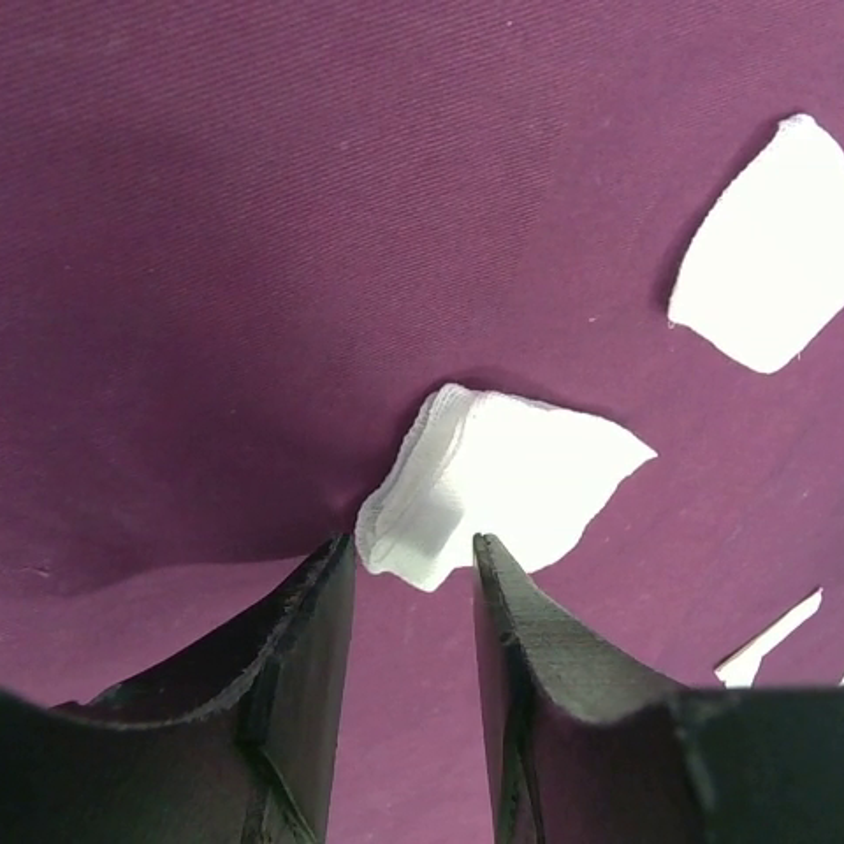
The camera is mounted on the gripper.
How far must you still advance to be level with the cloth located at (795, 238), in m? 0.058 m
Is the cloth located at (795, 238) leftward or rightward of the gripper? right
